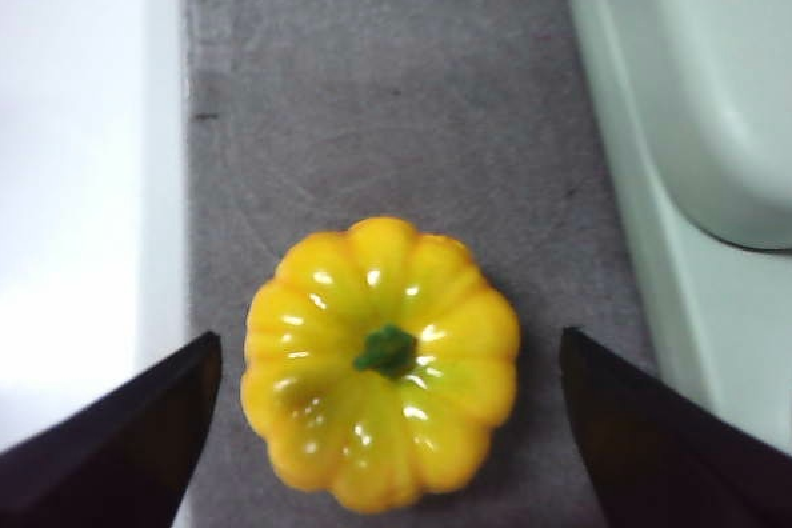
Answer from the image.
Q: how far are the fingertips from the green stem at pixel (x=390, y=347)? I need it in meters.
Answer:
~0.030 meters.
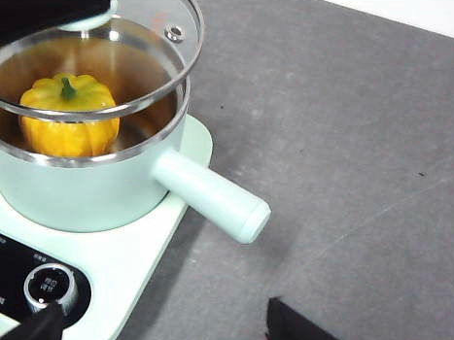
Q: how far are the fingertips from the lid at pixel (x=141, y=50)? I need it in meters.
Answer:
~0.264 meters.
